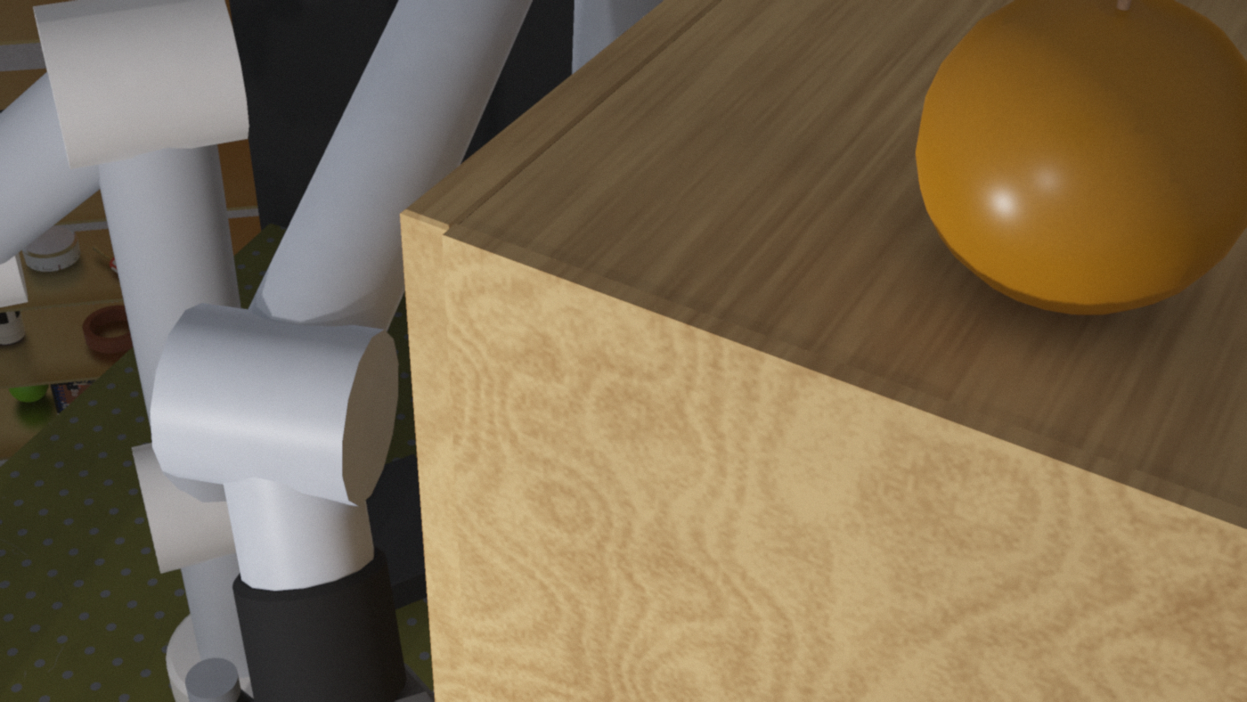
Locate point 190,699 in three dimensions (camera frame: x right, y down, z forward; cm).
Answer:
(-25.0, 20.1, 91.5)

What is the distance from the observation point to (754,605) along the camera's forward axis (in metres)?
0.38

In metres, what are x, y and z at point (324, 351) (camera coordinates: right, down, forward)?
(-0.116, 0.000, 0.618)

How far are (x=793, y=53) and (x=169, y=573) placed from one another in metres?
0.87

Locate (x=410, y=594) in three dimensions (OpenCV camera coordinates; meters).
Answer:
(-0.155, 0.177, 1.150)

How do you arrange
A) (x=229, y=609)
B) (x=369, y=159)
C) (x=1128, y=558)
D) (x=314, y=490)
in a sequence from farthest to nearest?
1. (x=229, y=609)
2. (x=369, y=159)
3. (x=314, y=490)
4. (x=1128, y=558)

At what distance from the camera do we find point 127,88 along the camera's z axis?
74.3 centimetres

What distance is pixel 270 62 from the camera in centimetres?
140.9

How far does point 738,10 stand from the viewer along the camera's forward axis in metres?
0.45

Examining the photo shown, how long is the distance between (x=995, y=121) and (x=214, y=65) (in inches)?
20.69

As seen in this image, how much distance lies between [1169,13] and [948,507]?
108 millimetres

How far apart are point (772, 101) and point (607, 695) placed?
164 mm

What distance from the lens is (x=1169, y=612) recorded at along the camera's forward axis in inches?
12.37

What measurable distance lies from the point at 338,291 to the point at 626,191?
0.948ft

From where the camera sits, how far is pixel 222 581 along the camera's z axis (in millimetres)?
997

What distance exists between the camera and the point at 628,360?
35.3 centimetres

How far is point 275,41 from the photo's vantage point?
1392 millimetres

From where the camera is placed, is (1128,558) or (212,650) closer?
(1128,558)

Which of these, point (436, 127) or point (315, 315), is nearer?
point (315, 315)

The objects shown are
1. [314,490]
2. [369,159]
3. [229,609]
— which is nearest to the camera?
[314,490]

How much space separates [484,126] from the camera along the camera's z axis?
1.35m

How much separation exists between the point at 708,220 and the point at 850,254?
0.03 m

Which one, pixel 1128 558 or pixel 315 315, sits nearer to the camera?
pixel 1128 558
